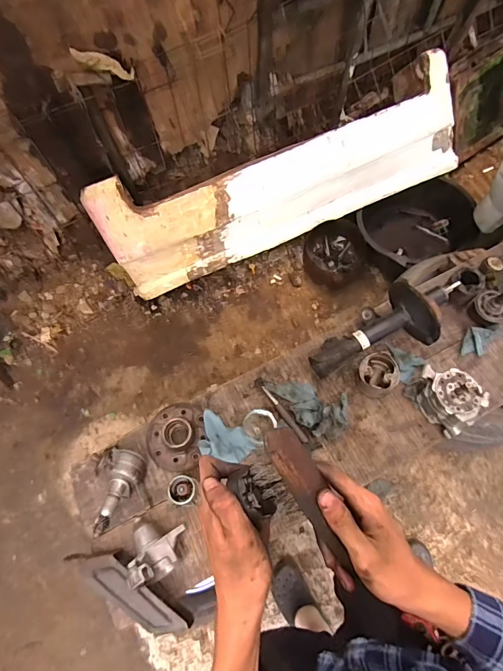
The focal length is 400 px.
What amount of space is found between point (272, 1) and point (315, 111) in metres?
0.532

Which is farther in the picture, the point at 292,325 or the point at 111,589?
the point at 292,325

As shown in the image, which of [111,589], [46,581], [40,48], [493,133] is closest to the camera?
[111,589]

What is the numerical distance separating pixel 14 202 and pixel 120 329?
1.781 feet

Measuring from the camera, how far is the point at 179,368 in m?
1.466

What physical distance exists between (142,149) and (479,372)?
1236mm

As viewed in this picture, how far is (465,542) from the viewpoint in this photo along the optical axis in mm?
1229

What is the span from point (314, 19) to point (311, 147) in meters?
0.407

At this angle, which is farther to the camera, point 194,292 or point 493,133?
point 493,133

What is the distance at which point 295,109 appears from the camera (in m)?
1.594

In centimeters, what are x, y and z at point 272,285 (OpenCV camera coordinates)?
(8.3, -20.2, 159.0)

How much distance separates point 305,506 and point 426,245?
5.068 ft

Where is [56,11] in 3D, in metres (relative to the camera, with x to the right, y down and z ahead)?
(-0.445, -0.741, 0.904)

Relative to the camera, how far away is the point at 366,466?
0.844 metres

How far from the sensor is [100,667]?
1.068 metres

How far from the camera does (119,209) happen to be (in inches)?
49.02

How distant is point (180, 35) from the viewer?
1.086 m

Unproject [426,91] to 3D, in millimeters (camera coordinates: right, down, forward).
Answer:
(621, -868, 1406)

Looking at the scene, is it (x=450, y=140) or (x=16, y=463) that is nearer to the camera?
(x=16, y=463)

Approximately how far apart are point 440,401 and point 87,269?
1.333 m

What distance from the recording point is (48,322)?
4.935 feet

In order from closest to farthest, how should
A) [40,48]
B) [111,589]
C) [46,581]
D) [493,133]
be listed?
1. [111,589]
2. [40,48]
3. [46,581]
4. [493,133]

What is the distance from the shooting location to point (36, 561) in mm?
1196
